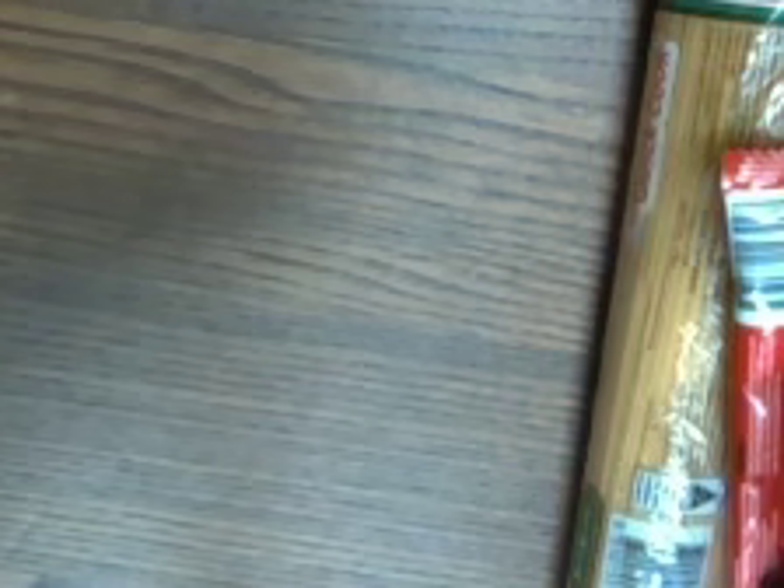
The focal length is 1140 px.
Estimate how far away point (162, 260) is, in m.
0.302
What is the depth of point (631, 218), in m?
0.290
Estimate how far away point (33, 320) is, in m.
0.306
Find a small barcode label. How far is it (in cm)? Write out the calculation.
Pixel: (761, 211)
Edge pixels: (764, 194), (764, 327)
Size in the image = 327 - 194 = 133 px
Physical size ≈ 3.3 cm
Distance from the camera = focal length * physical size / size in the image = 1140 * 3.3 / 133 = 28.3 cm
